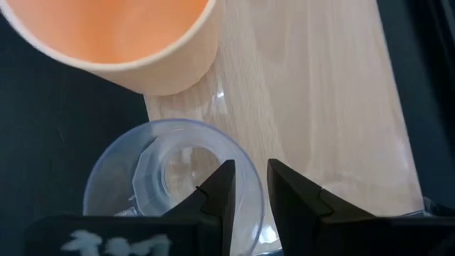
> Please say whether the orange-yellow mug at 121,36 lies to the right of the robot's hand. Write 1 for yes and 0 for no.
0
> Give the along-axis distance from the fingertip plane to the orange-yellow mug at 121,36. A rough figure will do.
About 0.08 metres.
